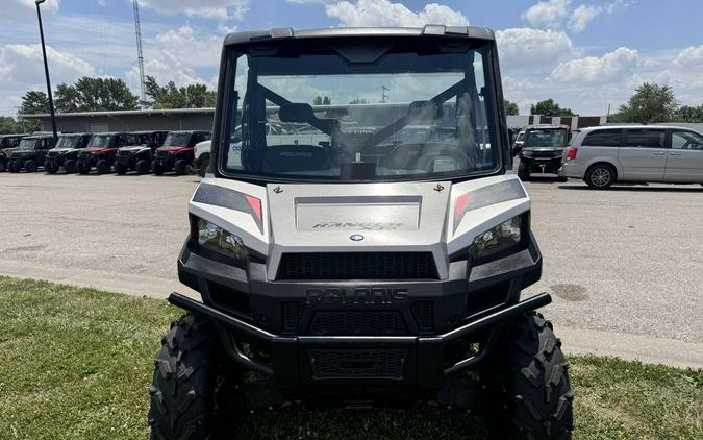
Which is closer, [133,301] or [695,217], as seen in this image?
[133,301]

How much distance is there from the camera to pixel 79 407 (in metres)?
3.38

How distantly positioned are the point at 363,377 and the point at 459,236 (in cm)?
75

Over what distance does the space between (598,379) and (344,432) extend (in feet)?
6.26

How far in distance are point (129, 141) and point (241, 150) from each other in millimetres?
24630

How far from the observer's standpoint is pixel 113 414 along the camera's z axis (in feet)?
10.8

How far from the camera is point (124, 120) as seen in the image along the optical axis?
43.9 m

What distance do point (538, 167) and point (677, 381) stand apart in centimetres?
1506

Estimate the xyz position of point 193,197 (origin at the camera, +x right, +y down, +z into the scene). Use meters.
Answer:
(-0.83, -0.12, 2.65)

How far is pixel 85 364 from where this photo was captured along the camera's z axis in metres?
3.98

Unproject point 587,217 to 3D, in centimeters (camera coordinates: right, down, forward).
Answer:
(476, -5, 1024)

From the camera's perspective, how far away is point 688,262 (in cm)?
685

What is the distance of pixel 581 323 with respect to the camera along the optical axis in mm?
4801

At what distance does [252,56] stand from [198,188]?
0.79 metres

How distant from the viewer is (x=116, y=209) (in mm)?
12438

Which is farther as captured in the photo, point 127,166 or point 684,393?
point 127,166

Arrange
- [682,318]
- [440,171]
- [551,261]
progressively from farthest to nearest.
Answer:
[551,261]
[682,318]
[440,171]

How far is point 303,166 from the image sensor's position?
278cm

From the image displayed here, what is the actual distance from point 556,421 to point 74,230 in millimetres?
9695

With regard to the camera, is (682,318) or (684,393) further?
(682,318)

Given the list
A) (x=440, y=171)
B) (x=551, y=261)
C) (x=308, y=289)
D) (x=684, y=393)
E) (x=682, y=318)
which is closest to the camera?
(x=308, y=289)

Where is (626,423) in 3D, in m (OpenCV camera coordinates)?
(1.69, 1.25, 3.13)

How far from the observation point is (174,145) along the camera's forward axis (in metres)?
22.5
